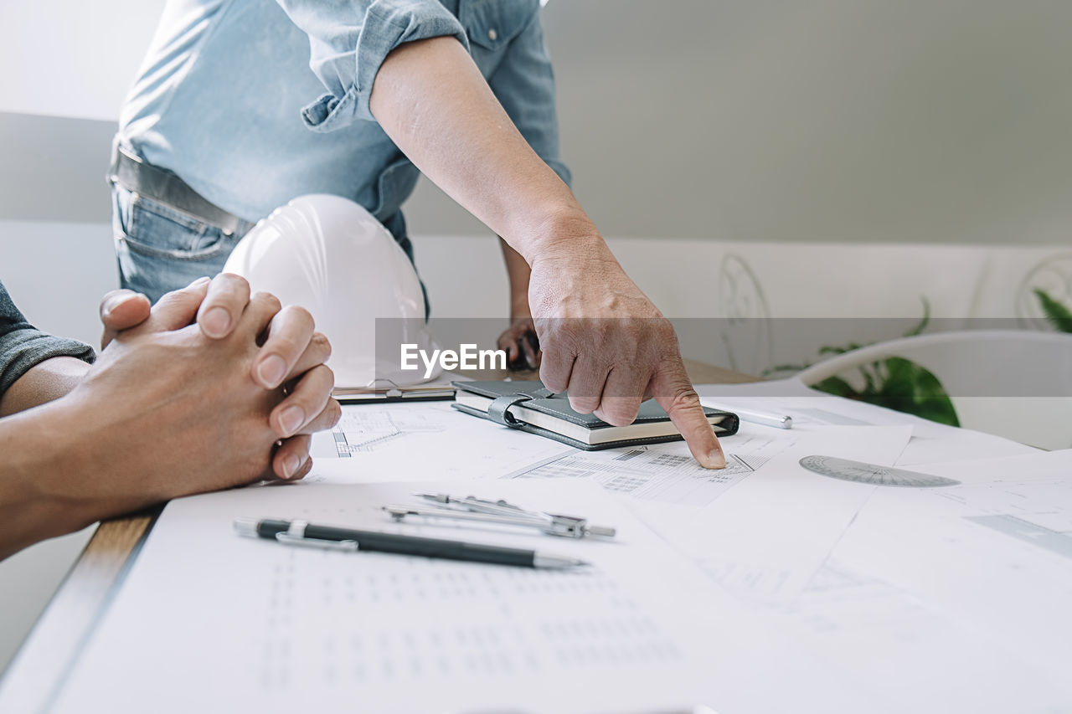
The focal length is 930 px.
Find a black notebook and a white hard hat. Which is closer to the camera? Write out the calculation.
Black notebook: at (566, 420), depth ~ 63.9 cm
White hard hat: at (341, 285), depth ~ 84.4 cm
Compare the depths: 63.9 < 84.4
Answer: black notebook
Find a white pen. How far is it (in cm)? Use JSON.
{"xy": [761, 417], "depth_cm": 74.3}
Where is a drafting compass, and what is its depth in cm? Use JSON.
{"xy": [497, 515], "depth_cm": 45.7}
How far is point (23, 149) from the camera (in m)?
1.211
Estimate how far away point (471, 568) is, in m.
0.408
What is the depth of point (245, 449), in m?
0.493
